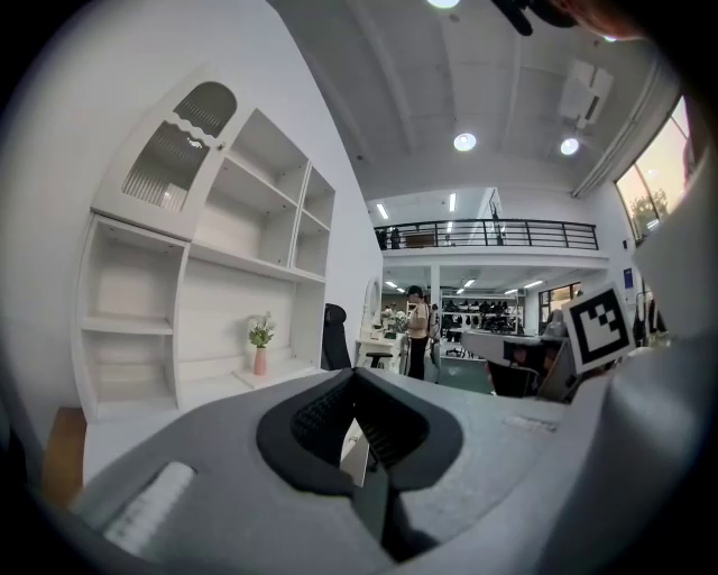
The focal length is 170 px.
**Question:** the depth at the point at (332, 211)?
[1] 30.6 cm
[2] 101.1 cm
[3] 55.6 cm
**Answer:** 2

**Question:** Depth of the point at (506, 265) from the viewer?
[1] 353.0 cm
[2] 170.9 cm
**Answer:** 1

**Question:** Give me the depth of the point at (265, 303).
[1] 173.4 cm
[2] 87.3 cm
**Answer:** 2

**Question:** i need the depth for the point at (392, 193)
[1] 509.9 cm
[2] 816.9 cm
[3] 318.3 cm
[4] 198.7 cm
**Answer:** 1

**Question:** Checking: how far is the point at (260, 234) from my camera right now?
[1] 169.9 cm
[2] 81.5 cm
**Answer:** 2

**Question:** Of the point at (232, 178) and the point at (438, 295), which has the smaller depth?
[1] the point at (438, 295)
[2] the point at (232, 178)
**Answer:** 2

